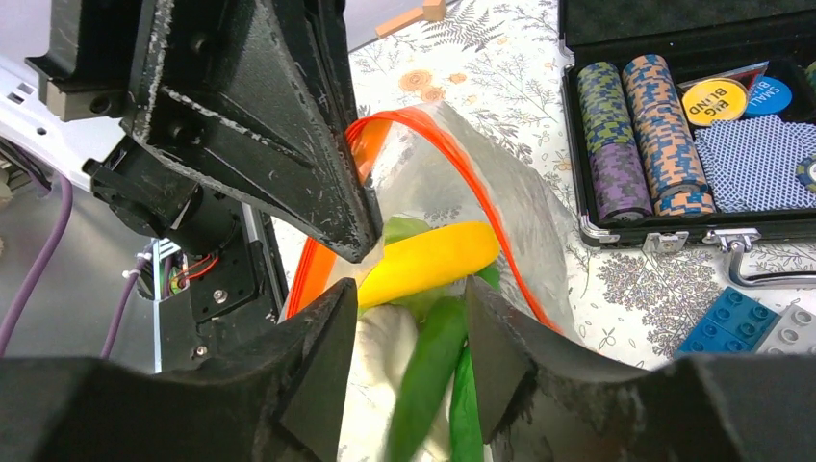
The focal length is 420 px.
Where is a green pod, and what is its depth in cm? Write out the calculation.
Location: (434, 358)
Opposite edges: (405, 372), (446, 388)
Size in pixels = sqrt((446 - 405)^2 + (388 - 372)^2) = 44 px
Real size: about 2.6 cm
Distance from the camera = focal length * real size / size in pixels = 420 * 2.6 / 44 = 24.8 cm
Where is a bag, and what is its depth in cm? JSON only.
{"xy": [434, 194], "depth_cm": 42.8}
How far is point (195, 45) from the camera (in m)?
0.120
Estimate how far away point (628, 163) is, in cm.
34.0
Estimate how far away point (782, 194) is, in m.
0.312
